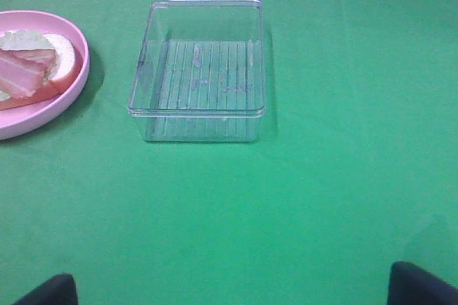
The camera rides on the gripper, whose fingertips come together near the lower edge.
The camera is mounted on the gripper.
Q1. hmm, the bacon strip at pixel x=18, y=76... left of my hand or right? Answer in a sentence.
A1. Relative to my fingers, the bacon strip at pixel x=18, y=76 is on my left.

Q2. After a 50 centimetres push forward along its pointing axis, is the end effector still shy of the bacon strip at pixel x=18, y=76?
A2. no

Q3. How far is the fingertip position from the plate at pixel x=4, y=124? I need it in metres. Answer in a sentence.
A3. The gap between the jaw tips and the plate at pixel x=4, y=124 is about 0.390 metres.

